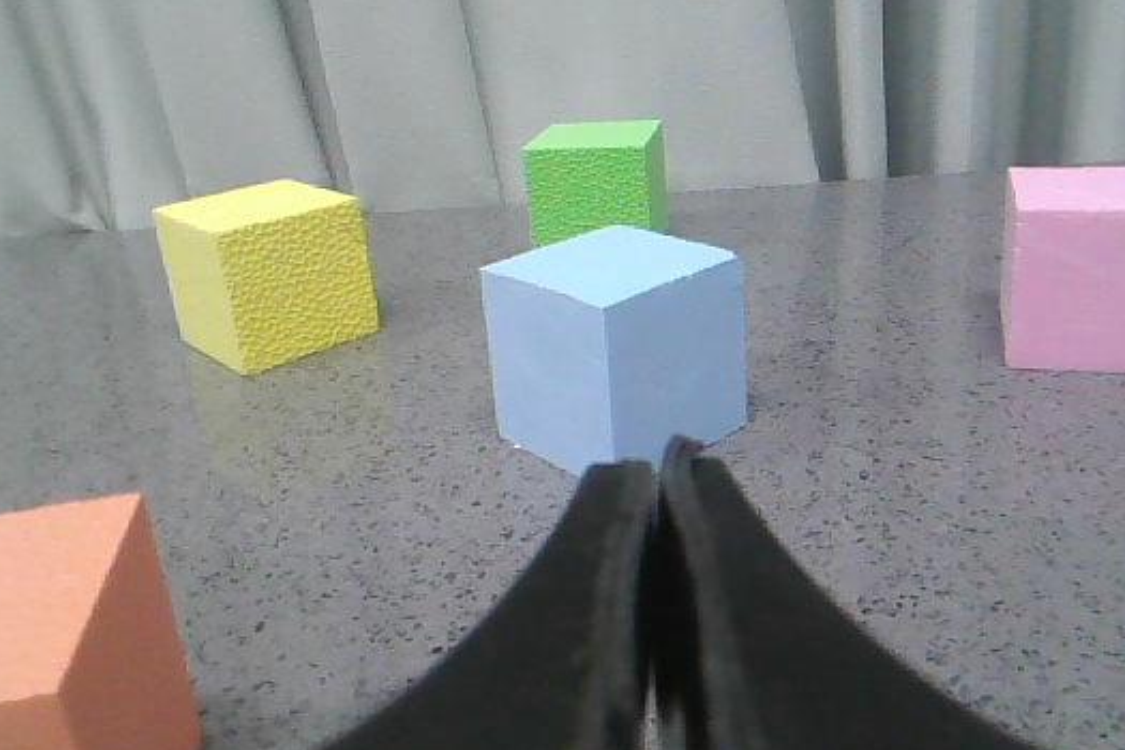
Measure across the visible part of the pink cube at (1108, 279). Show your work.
True size ≈ 7.5 cm
Edge pixels: (1104, 369), (1114, 168)
Size in the image = √((1114 - 1104)² + (369 - 168)²) = 201 px
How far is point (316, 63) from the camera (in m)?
0.629
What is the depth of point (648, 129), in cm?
52.7
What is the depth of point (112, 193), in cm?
64.3
